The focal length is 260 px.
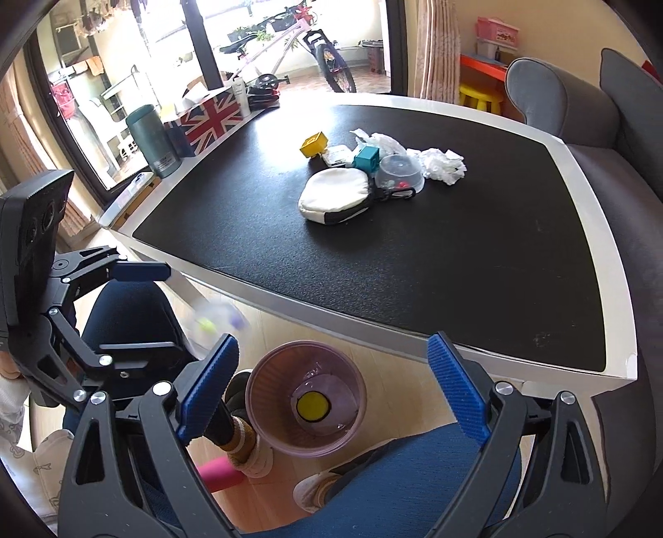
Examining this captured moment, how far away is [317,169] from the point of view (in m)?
0.328

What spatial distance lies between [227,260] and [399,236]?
0.585 ft

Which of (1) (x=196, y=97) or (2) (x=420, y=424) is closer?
(1) (x=196, y=97)

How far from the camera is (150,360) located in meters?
0.112

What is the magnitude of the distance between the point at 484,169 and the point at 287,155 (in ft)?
0.962

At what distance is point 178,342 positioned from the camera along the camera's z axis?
291 millimetres

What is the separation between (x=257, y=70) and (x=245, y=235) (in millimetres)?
1622

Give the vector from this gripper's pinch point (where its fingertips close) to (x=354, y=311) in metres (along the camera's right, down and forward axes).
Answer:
(0.018, -0.002, 0.075)

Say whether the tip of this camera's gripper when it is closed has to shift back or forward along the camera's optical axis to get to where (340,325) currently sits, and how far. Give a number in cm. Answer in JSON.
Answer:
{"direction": "forward", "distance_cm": 8.6}

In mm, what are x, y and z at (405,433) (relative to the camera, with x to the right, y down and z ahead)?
(174, 388, 491)

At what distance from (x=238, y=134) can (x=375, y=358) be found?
0.612m

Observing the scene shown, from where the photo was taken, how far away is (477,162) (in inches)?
11.95

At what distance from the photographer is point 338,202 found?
25.5 cm

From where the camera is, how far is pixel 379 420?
52.1cm

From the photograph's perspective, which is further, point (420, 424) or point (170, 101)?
point (170, 101)

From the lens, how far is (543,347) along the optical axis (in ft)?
0.508

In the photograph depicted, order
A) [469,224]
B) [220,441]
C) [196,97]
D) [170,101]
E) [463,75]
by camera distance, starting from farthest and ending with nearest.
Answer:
[170,101] > [463,75] > [196,97] > [220,441] > [469,224]

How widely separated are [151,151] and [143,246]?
21.0cm

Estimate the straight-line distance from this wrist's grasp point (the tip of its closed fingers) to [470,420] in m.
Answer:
0.080

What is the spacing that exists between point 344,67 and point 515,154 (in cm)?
165.2

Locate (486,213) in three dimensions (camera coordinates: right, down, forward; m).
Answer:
(0.176, -0.062, 0.246)

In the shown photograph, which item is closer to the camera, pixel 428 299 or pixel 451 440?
pixel 451 440

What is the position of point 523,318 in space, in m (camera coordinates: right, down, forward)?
(0.169, 0.043, 0.174)

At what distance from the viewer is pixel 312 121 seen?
432 millimetres

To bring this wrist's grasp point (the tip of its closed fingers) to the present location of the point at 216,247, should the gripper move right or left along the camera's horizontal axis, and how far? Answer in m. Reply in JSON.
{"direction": "left", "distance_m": 0.131}

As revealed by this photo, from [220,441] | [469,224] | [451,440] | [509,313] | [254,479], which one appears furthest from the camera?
[254,479]

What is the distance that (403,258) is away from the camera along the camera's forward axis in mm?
227
